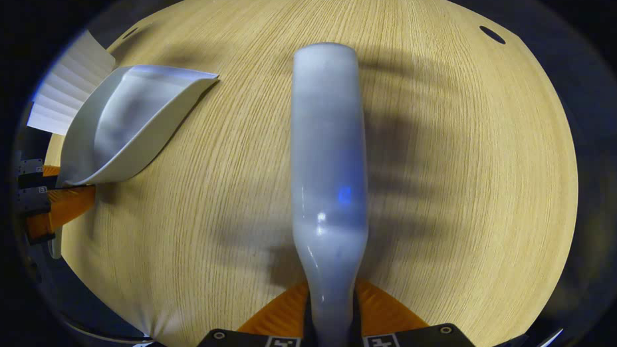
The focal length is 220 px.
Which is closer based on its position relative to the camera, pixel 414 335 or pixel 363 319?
pixel 414 335

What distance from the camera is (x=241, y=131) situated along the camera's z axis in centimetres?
17.1

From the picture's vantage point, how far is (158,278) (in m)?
0.161

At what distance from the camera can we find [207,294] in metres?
0.153

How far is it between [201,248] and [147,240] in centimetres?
7.9

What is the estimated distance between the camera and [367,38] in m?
0.175

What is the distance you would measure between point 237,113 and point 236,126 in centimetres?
1.5

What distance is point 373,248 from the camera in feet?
0.478

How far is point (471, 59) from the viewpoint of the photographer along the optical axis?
15.9 centimetres

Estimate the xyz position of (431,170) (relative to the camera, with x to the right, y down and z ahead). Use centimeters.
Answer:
(9.8, -0.5, 15.0)

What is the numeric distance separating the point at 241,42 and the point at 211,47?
0.043 meters

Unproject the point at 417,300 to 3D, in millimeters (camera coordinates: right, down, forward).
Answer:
(92, 122, 133)

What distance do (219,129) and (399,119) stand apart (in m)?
0.153

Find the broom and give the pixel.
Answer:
(330, 167)

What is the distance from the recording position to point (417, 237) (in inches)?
5.63

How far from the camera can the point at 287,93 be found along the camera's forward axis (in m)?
0.174

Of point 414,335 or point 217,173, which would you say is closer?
point 414,335
